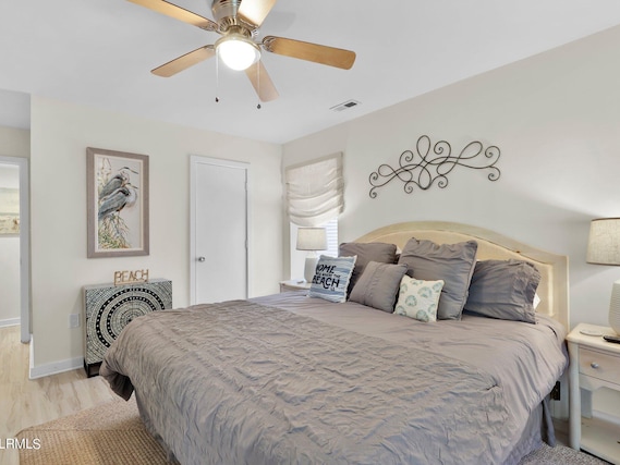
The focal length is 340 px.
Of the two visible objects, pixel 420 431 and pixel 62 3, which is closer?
pixel 420 431

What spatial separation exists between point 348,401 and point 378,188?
2646 mm

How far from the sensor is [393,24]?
6.80ft

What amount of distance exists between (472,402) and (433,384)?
143 millimetres

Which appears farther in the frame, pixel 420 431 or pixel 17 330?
pixel 17 330

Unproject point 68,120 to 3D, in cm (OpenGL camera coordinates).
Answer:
(-227, 105, -319)

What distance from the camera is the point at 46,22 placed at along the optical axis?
198cm

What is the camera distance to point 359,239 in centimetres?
366

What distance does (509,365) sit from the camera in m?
1.55

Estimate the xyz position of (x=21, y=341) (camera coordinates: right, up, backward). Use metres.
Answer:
(-3.44, -1.30, -4.02)

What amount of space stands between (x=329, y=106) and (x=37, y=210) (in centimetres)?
285

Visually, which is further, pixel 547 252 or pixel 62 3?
pixel 547 252

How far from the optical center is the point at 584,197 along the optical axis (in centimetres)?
225

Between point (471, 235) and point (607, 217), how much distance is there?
813 mm

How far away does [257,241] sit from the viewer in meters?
4.53

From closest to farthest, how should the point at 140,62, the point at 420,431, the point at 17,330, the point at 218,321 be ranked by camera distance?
the point at 420,431, the point at 218,321, the point at 140,62, the point at 17,330

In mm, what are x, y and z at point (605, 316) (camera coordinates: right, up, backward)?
(1815, -517, -2161)

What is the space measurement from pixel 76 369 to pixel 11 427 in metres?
1.02

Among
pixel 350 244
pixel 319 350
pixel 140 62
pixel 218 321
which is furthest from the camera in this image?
pixel 350 244

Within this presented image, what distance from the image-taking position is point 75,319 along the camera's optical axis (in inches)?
127

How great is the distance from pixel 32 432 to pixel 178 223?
2215mm

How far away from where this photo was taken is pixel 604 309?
217 cm

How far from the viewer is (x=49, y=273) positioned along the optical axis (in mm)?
3103
